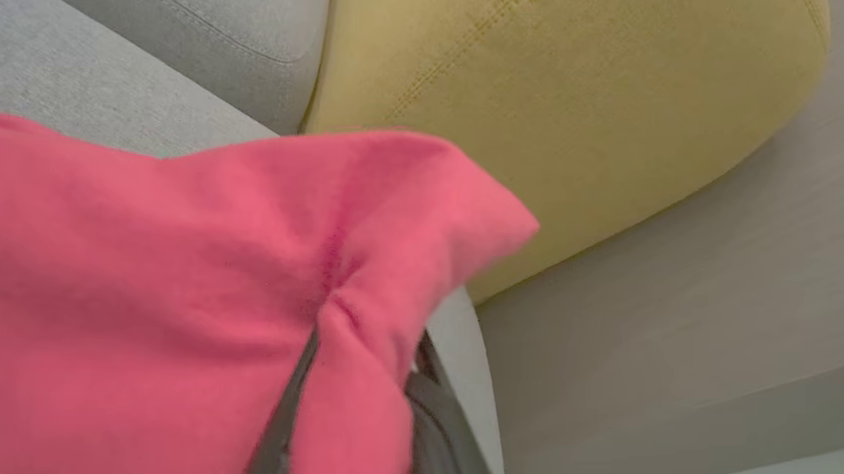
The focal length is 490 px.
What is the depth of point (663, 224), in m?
0.487
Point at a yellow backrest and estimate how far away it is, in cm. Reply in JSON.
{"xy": [551, 52], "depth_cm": 35.6}
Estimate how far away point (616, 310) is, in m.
0.493
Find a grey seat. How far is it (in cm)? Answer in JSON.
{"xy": [22, 62], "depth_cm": 24.3}
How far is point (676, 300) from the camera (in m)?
0.452
